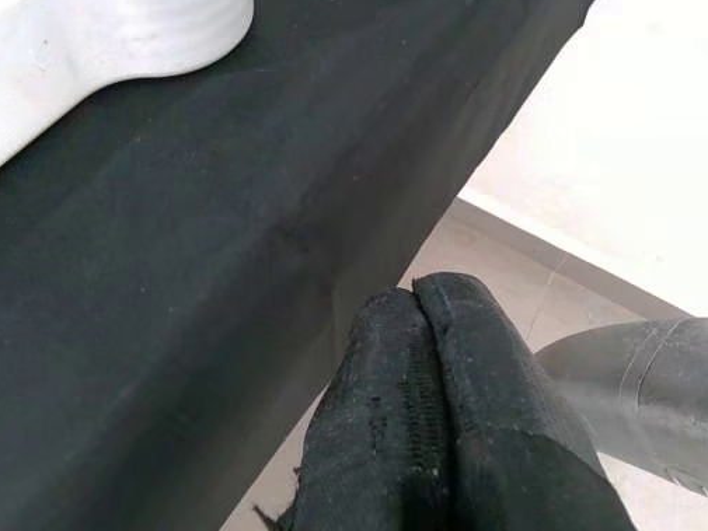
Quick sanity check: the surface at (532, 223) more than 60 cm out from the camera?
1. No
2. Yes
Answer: 2
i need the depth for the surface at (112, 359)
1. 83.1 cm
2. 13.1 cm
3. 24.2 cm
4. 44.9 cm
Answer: 2
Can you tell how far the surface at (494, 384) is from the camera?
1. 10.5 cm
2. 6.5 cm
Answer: 2
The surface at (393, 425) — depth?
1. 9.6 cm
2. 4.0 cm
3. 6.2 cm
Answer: 3
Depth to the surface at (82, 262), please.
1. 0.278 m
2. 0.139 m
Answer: 2
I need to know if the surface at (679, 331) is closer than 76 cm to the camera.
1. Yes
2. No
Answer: 1
